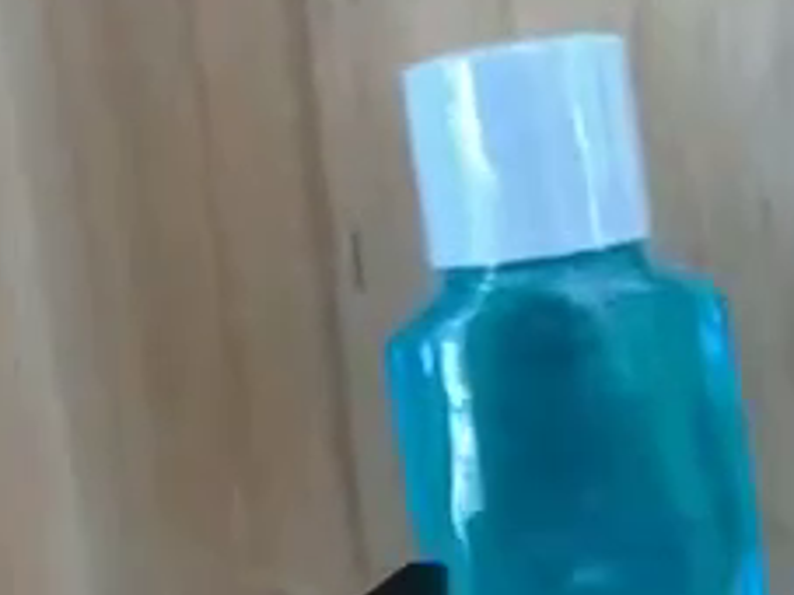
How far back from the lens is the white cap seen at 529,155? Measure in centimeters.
Around 11 centimeters.
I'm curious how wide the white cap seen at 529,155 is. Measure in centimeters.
Roughly 2 centimeters.
